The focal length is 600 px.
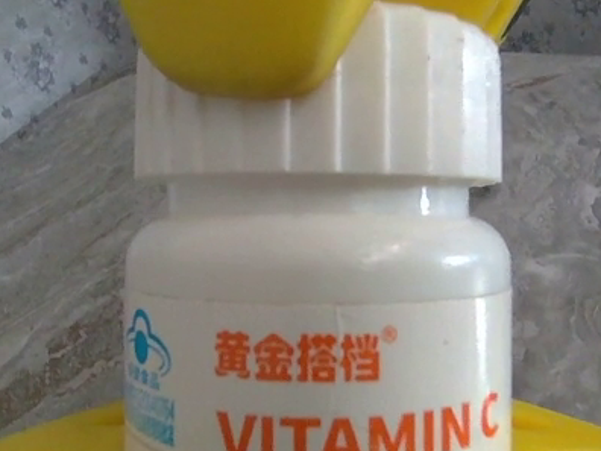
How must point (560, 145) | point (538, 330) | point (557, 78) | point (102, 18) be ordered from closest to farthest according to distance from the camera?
point (538, 330) < point (560, 145) < point (557, 78) < point (102, 18)

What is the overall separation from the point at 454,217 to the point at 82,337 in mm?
322

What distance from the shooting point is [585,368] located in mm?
281

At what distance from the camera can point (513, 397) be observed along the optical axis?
276 mm

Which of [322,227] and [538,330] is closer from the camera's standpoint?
[322,227]

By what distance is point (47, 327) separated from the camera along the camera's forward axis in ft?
1.159

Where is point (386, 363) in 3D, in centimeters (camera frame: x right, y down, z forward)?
(0.8, 1.2, 5.3)

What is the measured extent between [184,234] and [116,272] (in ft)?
1.126

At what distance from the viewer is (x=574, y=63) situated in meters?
0.511

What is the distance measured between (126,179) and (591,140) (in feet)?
1.143

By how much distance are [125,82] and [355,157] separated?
1.988 ft

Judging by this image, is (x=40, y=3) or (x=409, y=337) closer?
(x=409, y=337)

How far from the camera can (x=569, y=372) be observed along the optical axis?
28.1cm

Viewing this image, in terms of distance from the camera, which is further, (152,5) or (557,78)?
(557,78)

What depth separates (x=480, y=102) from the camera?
0.060 meters

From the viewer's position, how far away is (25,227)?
17.19 inches

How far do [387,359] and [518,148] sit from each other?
0.406 metres

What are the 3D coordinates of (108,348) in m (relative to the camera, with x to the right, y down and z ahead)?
(-0.107, 0.068, 0.335)

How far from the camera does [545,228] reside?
358 millimetres

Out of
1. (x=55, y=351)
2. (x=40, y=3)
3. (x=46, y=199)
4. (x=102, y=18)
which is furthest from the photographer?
(x=102, y=18)

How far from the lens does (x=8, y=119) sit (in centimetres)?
56.1

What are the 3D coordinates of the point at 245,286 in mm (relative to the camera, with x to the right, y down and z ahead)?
(-5, 5, 53)
